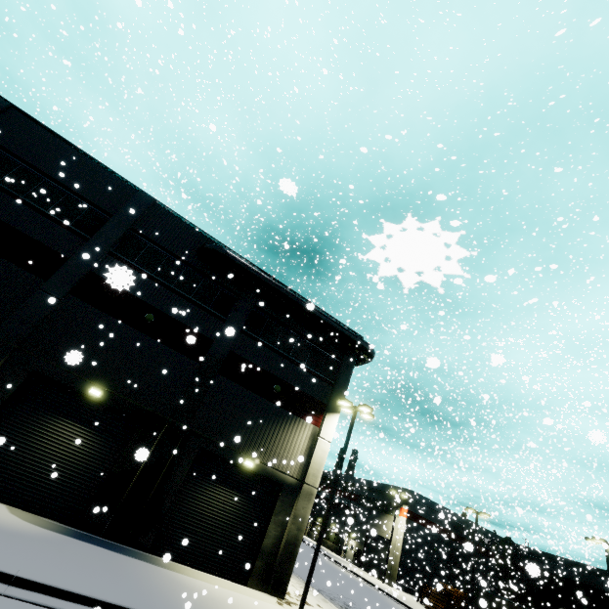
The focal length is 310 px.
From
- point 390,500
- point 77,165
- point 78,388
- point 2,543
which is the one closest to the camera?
point 2,543

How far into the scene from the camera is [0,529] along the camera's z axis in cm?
955

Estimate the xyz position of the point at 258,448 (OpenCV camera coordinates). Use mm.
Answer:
(-2471, 7722, 16744)

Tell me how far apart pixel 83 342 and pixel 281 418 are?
10.7 meters

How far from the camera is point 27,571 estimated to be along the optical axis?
8.03 metres

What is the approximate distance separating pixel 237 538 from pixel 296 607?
409cm

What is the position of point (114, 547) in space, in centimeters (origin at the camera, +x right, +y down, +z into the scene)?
(-737, 946, 1207)

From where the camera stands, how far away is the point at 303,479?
56.6 feet

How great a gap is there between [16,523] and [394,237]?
15.8 metres

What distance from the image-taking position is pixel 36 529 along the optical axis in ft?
35.0

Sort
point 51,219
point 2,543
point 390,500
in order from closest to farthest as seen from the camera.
point 2,543 → point 51,219 → point 390,500

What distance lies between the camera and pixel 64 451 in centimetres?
1317

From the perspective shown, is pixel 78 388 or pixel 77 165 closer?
pixel 78 388

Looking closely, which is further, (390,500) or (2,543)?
(390,500)

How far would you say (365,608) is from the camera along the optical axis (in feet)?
72.0

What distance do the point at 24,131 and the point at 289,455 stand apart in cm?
2214

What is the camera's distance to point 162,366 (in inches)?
620

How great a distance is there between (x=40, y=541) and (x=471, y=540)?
5523 centimetres

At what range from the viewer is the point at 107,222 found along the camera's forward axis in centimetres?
1647

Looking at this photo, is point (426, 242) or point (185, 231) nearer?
point (426, 242)

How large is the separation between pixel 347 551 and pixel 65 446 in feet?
158

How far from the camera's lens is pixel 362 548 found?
44.4 m

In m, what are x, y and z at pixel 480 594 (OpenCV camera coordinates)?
(20.17, 33.32, 35.96)
